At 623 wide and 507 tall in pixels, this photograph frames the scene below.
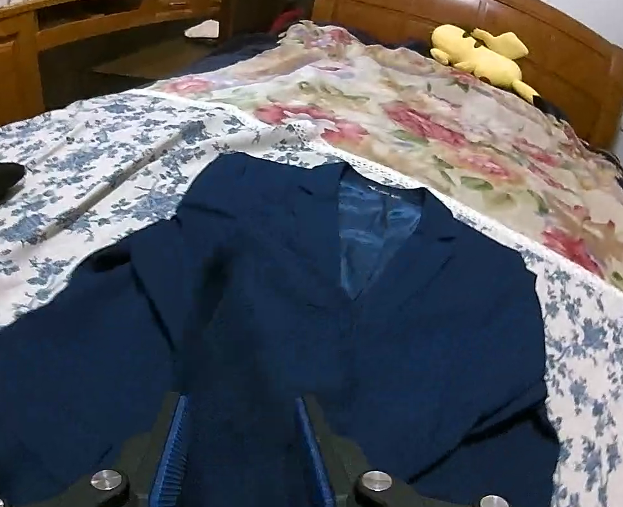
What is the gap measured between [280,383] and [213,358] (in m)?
0.054

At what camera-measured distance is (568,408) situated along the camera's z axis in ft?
1.144

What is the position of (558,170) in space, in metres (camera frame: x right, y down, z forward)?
(0.777, -0.281, 1.079)

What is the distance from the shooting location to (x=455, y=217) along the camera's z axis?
1.979 ft

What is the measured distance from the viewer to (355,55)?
1.417 meters

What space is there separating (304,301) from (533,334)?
0.267 m

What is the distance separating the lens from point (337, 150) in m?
0.688

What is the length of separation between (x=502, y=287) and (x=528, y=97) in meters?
1.343

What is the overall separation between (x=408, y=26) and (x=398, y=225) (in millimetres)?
1417

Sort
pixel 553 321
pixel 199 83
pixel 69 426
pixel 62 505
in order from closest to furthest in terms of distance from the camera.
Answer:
pixel 62 505 < pixel 69 426 < pixel 553 321 < pixel 199 83

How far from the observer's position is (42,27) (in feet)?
2.887

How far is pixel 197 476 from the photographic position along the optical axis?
215 mm

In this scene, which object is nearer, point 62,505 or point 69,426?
point 62,505

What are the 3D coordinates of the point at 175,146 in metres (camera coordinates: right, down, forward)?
(-0.196, -0.163, 0.566)

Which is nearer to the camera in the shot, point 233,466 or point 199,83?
point 233,466

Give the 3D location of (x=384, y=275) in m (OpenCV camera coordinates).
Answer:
(0.079, 0.022, 0.431)

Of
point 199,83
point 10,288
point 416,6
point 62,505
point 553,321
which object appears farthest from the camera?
point 416,6

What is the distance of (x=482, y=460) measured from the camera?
0.273 m

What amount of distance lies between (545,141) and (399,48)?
2.260 feet

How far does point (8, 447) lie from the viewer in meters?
0.187

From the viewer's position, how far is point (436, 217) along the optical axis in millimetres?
549

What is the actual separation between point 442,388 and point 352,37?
163.2 cm

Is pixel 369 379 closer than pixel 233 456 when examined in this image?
No
